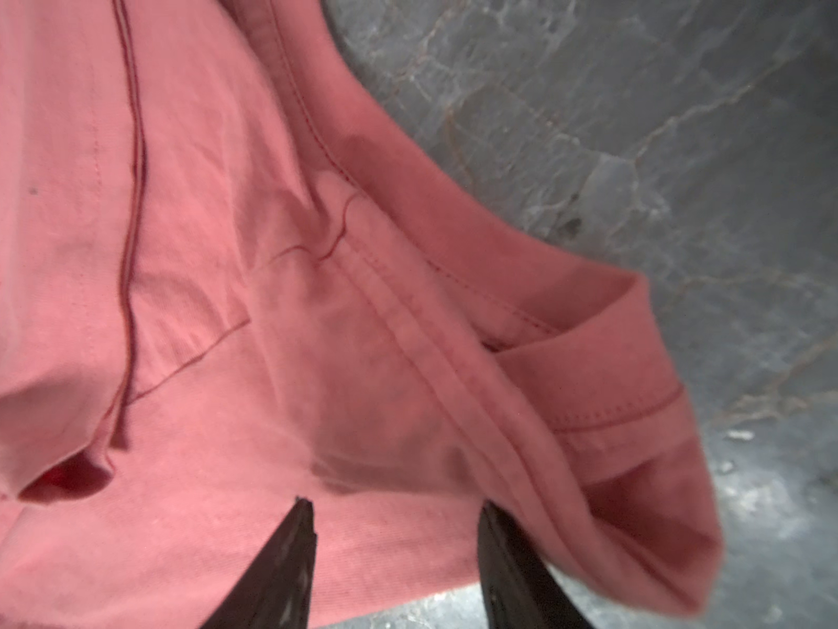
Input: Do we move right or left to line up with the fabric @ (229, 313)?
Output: left
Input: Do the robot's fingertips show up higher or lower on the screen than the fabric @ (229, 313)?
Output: lower
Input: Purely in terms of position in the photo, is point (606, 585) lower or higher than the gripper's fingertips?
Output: lower
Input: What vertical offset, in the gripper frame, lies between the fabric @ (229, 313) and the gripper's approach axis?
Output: up 4 cm
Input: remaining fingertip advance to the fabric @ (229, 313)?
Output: about 3 cm
